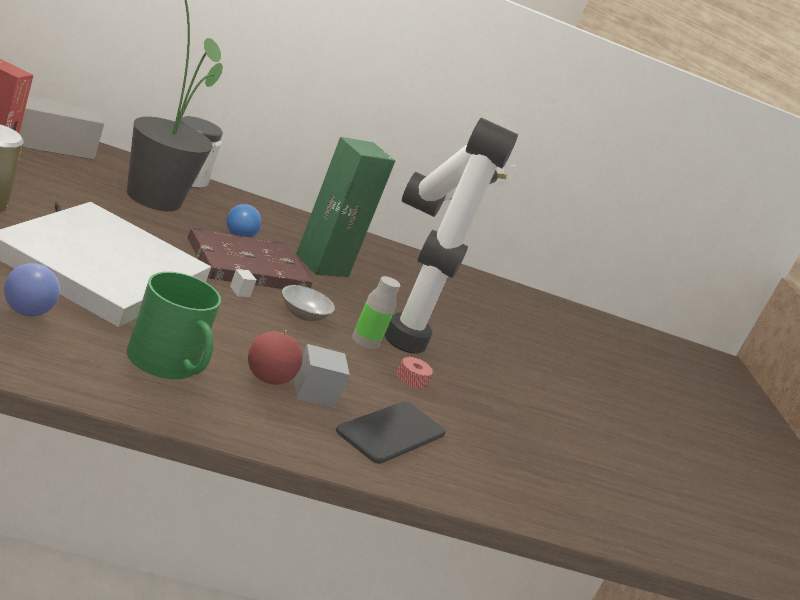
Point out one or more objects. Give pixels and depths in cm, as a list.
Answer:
- mug [174, 328]: 123.2 cm

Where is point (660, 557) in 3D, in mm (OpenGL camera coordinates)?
(332, -328, -1330)

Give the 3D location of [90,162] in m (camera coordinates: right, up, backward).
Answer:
(-0.520, 0.231, -1.756)

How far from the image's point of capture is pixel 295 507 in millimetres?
2267

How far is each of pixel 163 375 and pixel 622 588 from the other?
140.3cm

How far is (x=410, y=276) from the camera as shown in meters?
1.848

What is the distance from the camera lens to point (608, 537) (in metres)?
1.325

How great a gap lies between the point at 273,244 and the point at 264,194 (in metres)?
0.286

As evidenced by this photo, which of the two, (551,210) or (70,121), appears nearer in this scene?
(70,121)

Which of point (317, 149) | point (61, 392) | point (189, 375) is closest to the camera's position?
point (61, 392)

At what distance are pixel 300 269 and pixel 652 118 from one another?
0.747 meters

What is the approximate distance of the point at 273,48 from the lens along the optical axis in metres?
1.835

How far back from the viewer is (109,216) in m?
1.531

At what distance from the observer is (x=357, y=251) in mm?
1720

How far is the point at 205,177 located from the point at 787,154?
1090 millimetres

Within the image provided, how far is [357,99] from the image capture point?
188.4cm

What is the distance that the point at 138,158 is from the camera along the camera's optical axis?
1.651 metres

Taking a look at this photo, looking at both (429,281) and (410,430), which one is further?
(429,281)
